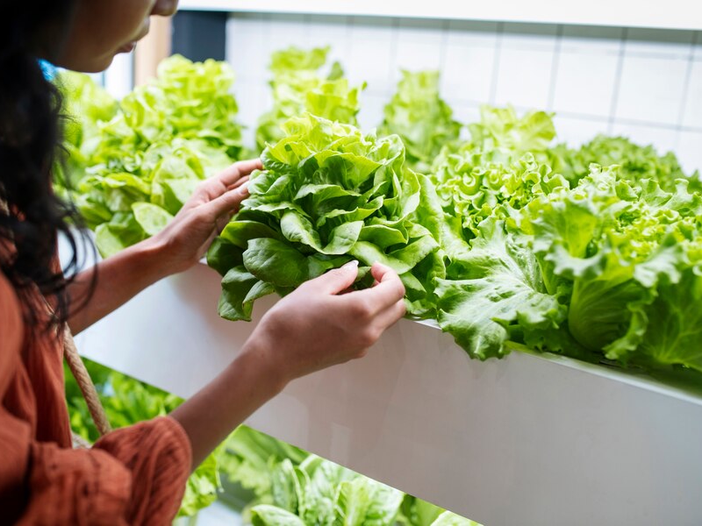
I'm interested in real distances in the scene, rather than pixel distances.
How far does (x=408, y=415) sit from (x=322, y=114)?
0.61m

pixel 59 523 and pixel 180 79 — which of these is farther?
pixel 180 79

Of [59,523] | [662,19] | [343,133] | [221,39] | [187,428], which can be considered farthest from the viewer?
[221,39]

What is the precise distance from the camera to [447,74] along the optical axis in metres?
1.66

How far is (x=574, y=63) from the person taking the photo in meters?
1.48

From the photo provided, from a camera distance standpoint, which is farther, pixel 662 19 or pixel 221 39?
pixel 221 39

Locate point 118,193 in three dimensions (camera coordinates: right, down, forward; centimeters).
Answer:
(-44, -13, 124)

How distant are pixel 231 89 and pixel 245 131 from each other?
148mm

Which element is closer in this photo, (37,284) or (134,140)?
(37,284)

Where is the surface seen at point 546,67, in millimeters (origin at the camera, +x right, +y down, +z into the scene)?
(445, -447, 1516)

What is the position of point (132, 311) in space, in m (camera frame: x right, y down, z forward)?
(-0.42, 0.09, 1.26)

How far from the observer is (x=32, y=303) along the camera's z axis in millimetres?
651

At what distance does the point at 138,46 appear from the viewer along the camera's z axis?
6.59ft

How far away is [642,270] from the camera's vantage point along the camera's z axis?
2.21ft

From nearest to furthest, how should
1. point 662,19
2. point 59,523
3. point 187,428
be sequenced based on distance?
1. point 59,523
2. point 187,428
3. point 662,19

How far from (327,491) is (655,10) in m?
1.03

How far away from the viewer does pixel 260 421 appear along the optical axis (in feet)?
3.60

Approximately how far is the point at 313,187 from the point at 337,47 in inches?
43.4

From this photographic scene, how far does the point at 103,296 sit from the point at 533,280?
0.65 meters

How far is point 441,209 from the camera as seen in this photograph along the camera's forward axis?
954 mm

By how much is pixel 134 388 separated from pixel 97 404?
62 centimetres

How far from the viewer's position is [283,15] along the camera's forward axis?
187 centimetres

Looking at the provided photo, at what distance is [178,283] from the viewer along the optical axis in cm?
115
